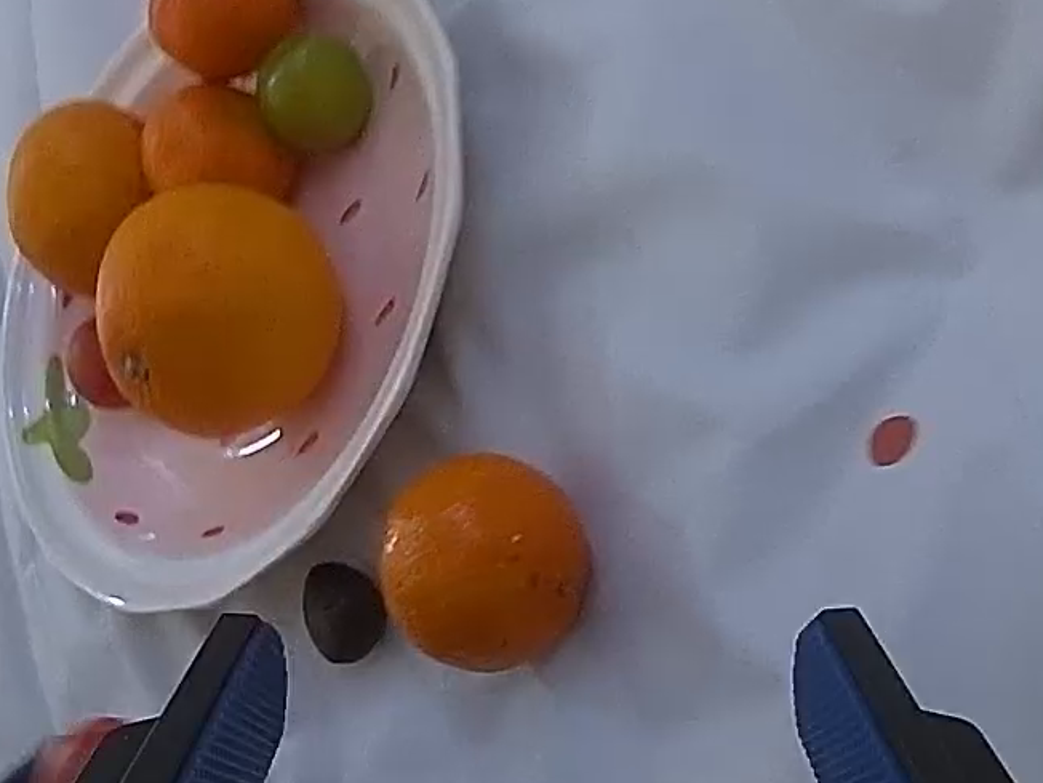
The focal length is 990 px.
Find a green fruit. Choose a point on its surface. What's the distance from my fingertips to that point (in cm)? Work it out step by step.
Where the fingertips would meet: at (546, 649), depth ≈ 12.9 cm
Green fruit: at (315, 96), depth ≈ 25.0 cm
Forward = object depth - fingertip depth = 25.0 - 12.9 = 12.1 cm
Right of the fingertips ≈ -6.0 cm
Down from the fingertips ≈ -11.1 cm
Total distance = sqrt(forward^2 + right^2 + down^2) = sqrt(12.1^2 + (-6.0)^2 + (-11.1)^2) = 17.5 cm
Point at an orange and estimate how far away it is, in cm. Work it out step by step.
Position in the image: (483, 545)
Edge pixels: (485, 453), (485, 670)
Size in pixels = 670 - 453 = 217 px
Physical size ≈ 4.2 cm
Depth = focal length * physical size / size in pixels = 990 * 4.2 / 217 = 19.2 cm
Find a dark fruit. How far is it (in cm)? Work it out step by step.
Position in the image: (341, 602)
Edge pixels: (344, 564), (344, 663)
Size in pixels = 663 - 564 = 99 px
Physical size ≈ 2.4 cm
Depth = focal length * physical size / size in pixels = 990 * 2.4 / 99 = 24.0 cm
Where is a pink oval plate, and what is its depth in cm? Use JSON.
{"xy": [155, 516], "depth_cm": 26.8}
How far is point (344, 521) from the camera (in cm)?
23.7
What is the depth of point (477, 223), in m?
0.228
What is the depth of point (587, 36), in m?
0.216
